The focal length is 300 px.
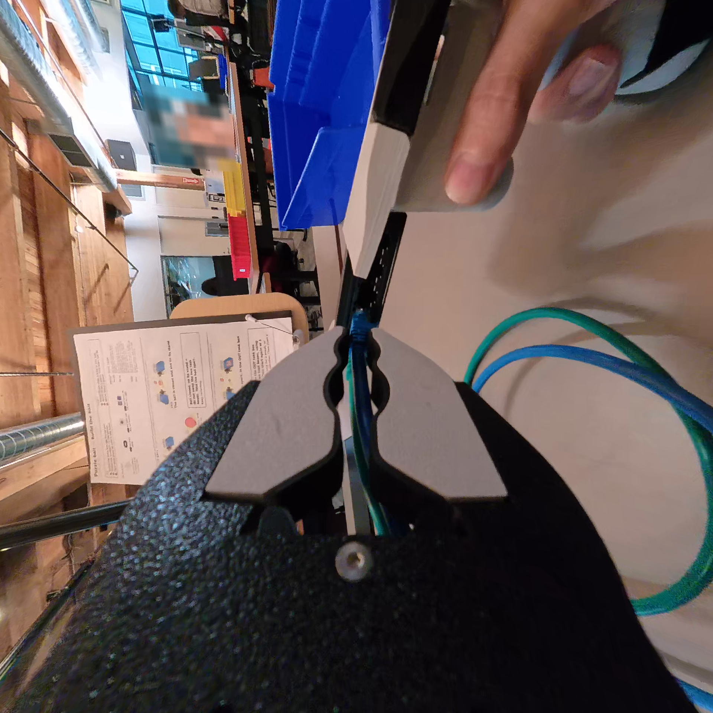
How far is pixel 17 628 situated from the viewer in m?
3.098

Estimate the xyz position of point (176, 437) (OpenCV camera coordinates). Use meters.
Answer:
(-0.313, 0.141, 0.521)

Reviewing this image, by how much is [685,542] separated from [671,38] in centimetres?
20.8

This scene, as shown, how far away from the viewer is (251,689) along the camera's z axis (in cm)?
3.7

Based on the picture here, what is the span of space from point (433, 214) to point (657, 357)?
8.22 inches

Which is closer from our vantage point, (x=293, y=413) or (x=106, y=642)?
(x=106, y=642)

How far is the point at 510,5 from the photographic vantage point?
9.1 centimetres

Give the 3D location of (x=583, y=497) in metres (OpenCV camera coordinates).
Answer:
(0.136, 0.085, 0.180)

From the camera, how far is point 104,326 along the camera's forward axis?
0.532m

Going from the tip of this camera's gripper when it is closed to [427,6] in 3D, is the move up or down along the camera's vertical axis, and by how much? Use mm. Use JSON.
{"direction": "up", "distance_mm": 87}

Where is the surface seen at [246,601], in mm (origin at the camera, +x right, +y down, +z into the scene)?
(-16, 36, 45)

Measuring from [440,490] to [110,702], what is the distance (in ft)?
0.186

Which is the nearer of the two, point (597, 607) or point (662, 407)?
point (597, 607)

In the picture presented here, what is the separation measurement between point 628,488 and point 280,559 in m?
0.193

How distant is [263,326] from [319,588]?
0.463 meters

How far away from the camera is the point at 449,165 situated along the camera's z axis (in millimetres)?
109

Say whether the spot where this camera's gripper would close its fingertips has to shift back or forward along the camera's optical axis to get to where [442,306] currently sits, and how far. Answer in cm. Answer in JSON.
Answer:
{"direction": "forward", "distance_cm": 14.2}

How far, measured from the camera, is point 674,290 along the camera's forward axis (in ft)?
0.437

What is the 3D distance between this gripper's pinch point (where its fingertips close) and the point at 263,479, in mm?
88

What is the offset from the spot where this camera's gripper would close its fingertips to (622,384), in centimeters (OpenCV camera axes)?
(13.9, 2.5, 1.2)

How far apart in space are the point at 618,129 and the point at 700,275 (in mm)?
81

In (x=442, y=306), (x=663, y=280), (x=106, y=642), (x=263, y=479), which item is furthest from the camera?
(x=442, y=306)

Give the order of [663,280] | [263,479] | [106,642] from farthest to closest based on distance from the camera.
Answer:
[663,280] → [263,479] → [106,642]

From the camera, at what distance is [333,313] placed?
0.608 metres

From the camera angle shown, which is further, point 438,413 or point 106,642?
point 438,413

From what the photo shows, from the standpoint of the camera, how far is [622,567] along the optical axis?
0.164 metres

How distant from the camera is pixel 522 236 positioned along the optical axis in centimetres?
20.0
